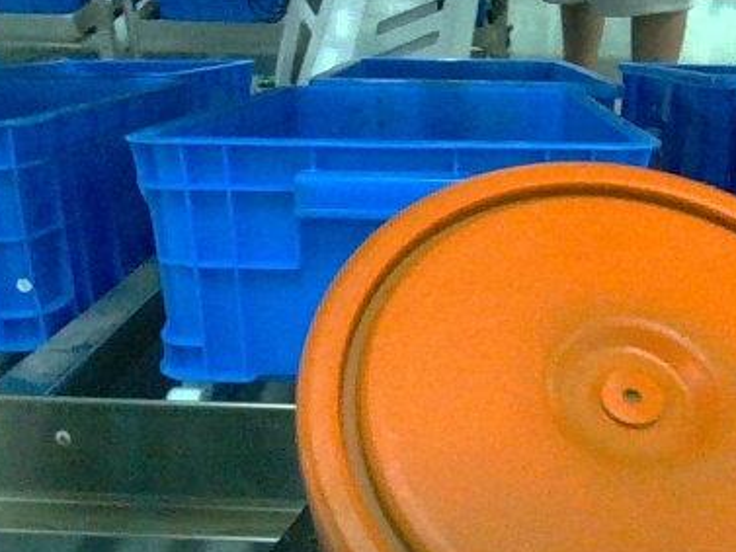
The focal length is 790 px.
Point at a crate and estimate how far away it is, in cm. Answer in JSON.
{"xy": [264, 190], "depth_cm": 46.9}
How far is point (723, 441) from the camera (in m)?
0.062
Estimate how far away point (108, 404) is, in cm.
46.9
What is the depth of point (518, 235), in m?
0.065
